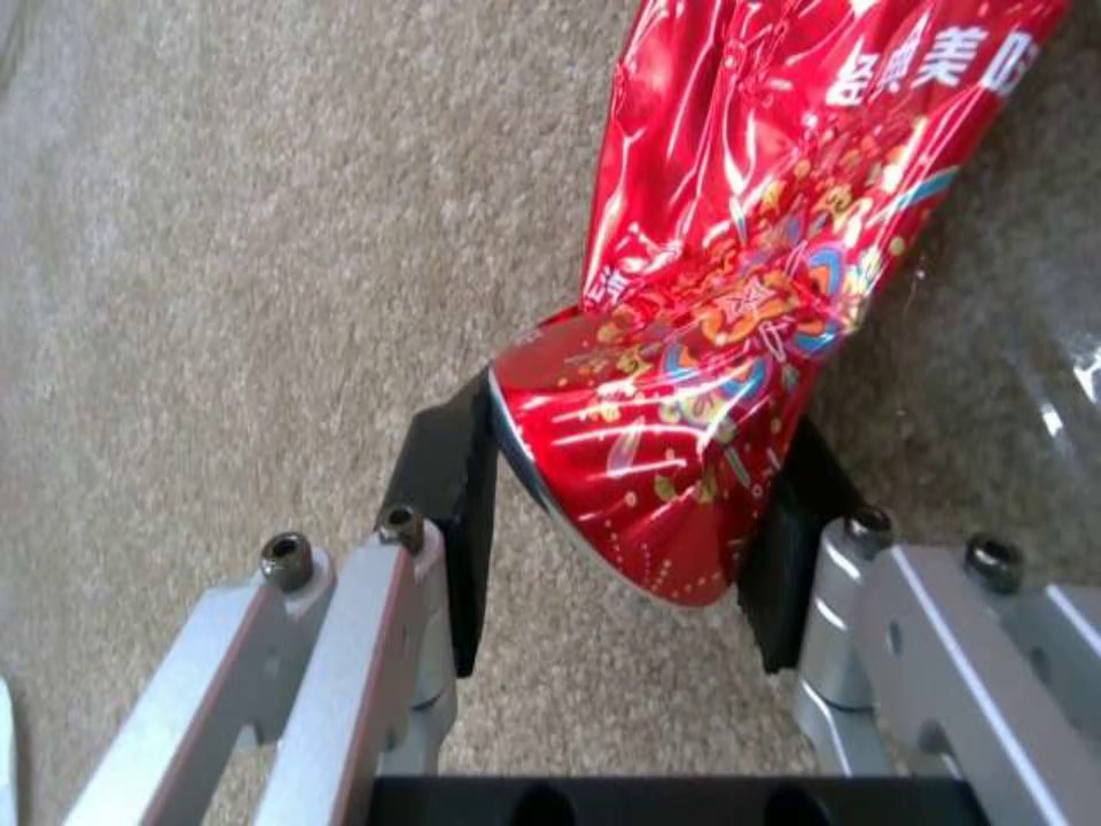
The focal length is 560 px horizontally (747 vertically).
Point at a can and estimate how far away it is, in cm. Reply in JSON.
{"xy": [665, 437], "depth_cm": 8.2}
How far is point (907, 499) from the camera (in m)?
0.105
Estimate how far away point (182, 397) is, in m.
0.262
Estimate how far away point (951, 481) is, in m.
0.101
